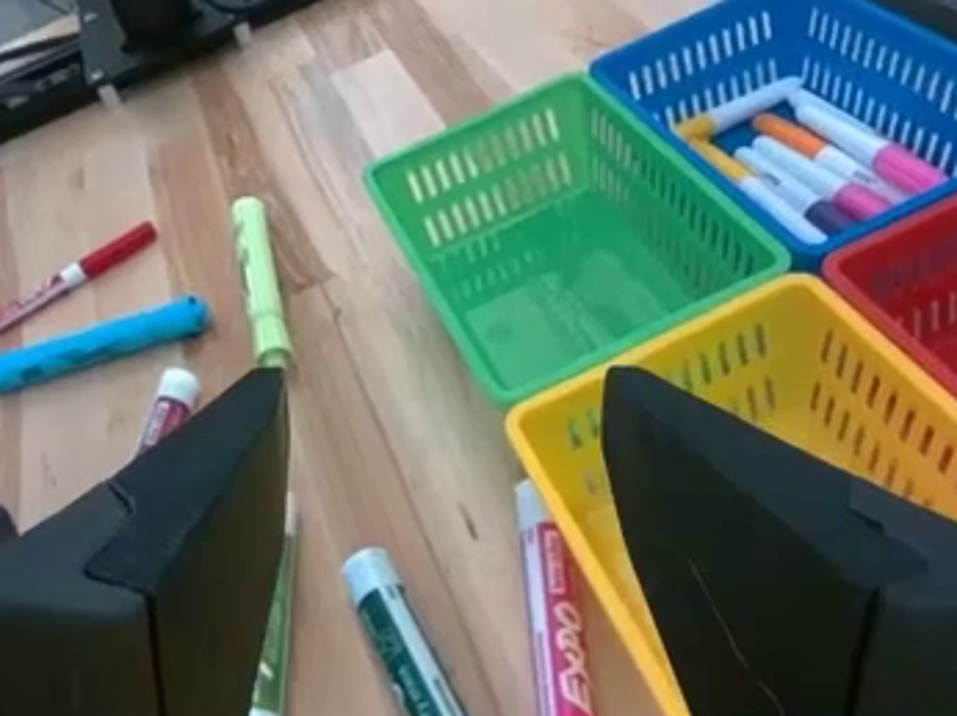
Question: Toward which side of the image, left or right, must the pink marker at column 875, row 153 move to be horizontally centred?
Answer: Left.

Question: Which direction, right or left, would a robot push the green basket at column 573, row 241 to get it to the blue basket at column 950, row 103?
Answer: Right.

Question: Moving the yellow-green marker at column 275, row 333 horizontally to reach the pink marker at column 875, row 153: right or left?
Answer: Right.

Question: As seen in the frame, should the blue basket at column 950, row 103 be carried up or down to reach the yellow-green marker at column 275, row 333?
Answer: Down.

Question: Does the yellow-green marker at column 275, row 333 need to move down or up in the image so that it reaches the pink marker at column 875, row 153?
Answer: Up.

Question: Moving the blue basket at column 950, row 103 toward the green basket at column 573, row 241: up or down, as seen in the picture?
Answer: Down.

